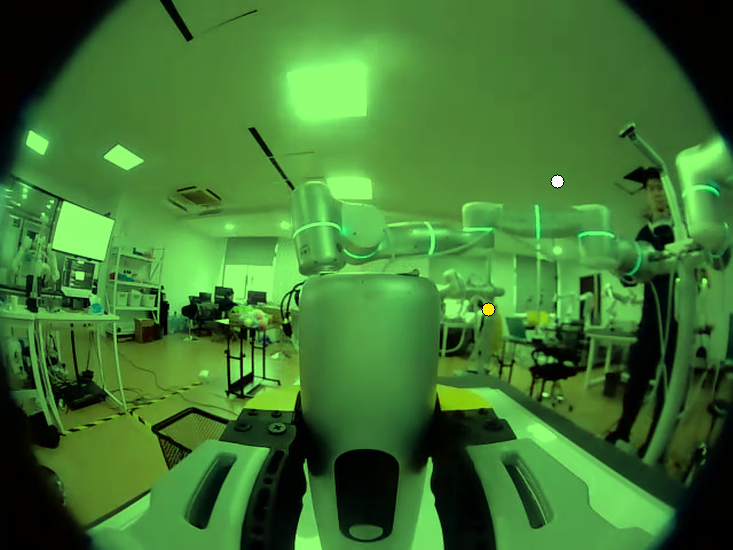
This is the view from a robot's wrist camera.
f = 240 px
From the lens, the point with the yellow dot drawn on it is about 6.8 ft away.
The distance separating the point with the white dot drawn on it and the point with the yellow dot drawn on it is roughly 6.8 ft.
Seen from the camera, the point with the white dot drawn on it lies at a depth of 7.5 ft.
